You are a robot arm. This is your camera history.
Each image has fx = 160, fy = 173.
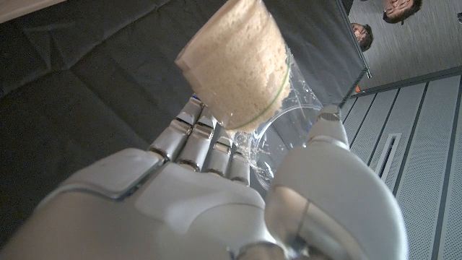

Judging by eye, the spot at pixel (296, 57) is 739 millimeters from the camera.
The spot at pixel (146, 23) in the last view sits 461 millimeters from the camera.
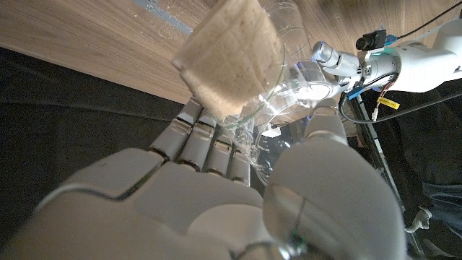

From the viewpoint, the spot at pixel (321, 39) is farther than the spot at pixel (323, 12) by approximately 70 millimeters.
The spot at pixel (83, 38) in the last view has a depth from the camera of 342 millimeters.
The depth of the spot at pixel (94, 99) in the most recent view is 434 millimeters.
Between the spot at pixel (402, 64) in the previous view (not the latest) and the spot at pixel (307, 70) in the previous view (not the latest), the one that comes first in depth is the spot at pixel (307, 70) in the previous view (not the latest).
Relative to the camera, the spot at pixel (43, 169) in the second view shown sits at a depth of 339 millimeters.
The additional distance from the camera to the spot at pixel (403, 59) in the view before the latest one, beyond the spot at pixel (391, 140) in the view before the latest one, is 244 millimeters.
